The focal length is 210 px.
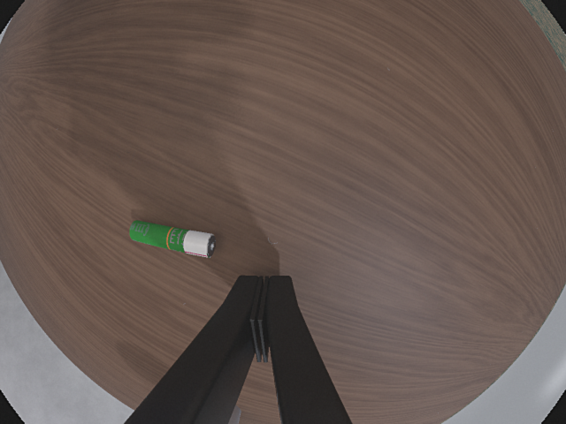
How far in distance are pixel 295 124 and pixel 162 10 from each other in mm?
108

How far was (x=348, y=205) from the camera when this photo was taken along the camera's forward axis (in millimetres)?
83

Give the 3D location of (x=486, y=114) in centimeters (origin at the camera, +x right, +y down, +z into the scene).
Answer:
(11.3, -5.4, 6.5)

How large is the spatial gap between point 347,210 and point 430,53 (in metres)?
0.092

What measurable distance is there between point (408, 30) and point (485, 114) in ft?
0.202

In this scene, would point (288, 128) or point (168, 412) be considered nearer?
point (168, 412)

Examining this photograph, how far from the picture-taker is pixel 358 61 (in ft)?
0.222

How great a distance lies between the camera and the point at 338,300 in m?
0.094

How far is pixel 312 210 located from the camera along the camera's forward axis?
84 mm

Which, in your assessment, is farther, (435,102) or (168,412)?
(435,102)

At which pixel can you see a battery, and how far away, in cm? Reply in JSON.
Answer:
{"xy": [173, 238], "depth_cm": 8.0}

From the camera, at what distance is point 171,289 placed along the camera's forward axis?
99 millimetres

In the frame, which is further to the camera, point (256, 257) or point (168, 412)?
point (256, 257)

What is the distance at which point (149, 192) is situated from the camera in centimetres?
8.6

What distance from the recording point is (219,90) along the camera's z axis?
7.4cm

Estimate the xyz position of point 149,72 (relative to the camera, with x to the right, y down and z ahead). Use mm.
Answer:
(-66, -69, 72)

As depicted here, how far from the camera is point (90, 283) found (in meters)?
0.108

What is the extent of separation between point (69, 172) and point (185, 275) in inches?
4.49
